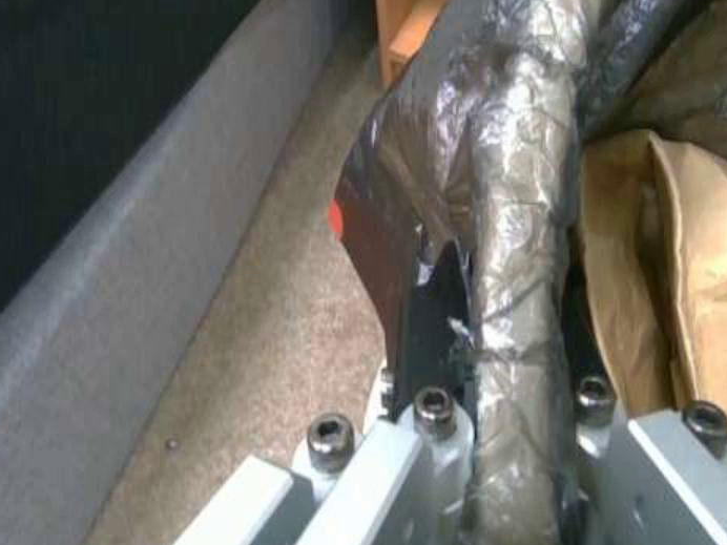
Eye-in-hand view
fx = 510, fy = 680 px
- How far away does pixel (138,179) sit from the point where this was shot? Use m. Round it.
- 0.42 metres
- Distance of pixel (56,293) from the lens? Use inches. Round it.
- 15 inches
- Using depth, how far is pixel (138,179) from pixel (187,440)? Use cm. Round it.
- 19 centimetres
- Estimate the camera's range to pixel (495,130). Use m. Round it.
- 0.10 metres
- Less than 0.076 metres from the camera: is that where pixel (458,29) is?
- no
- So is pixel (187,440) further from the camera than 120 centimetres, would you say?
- no
